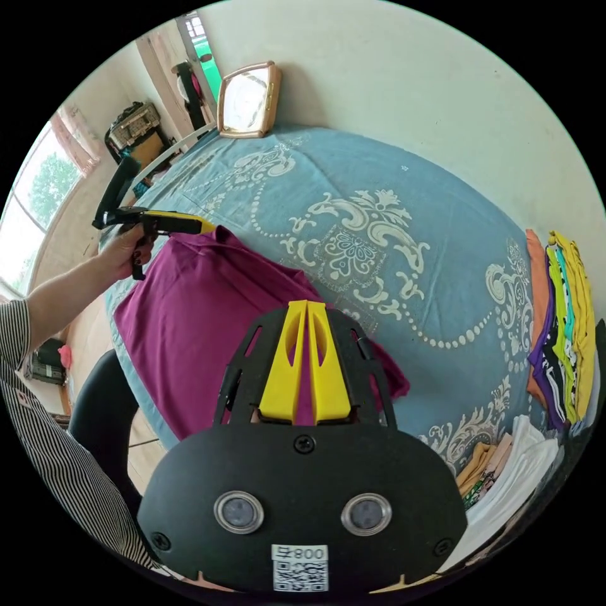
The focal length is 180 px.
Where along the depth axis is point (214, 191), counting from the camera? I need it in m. 0.442 m.
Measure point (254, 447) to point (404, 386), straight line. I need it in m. 0.242 m.
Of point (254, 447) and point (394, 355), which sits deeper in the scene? Point (394, 355).
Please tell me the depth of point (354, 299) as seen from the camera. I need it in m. 0.284 m.
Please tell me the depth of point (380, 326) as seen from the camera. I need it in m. 0.265 m.
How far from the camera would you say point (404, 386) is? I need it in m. 0.213 m.
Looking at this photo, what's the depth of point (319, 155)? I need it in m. 0.429 m.
